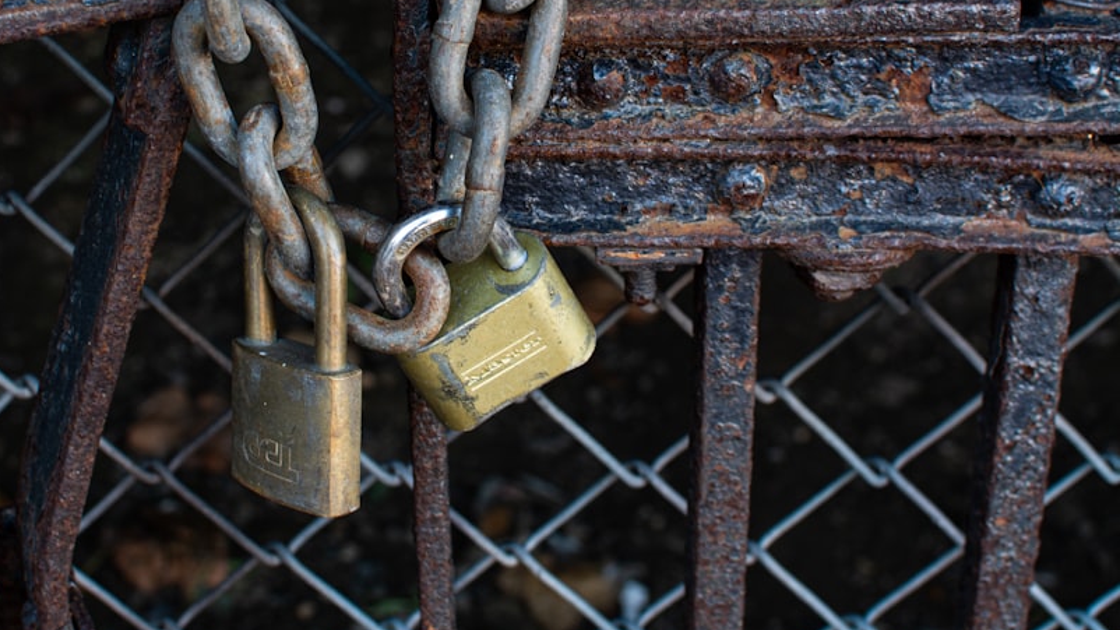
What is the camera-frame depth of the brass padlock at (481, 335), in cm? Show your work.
Opposite edges: (413, 214), (522, 400)
Physical size across the line of sight ≈ 6.2 cm
Size in the image = sqrt((522 - 413)^2 + (400 - 214)^2) = 216 px
Focal length ≈ 3260 px
Distance = focal length * physical size / size in the image = 3260 * 6.2 / 216 = 93.6 cm
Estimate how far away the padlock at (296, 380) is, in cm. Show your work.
Opposite edges: (298, 190), (298, 511)
Physical size across the line of sight ≈ 9.4 cm
Size in the image = 511 - 190 = 321 px
Distance = focal length * physical size / size in the image = 3260 * 9.4 / 321 = 95.5 cm
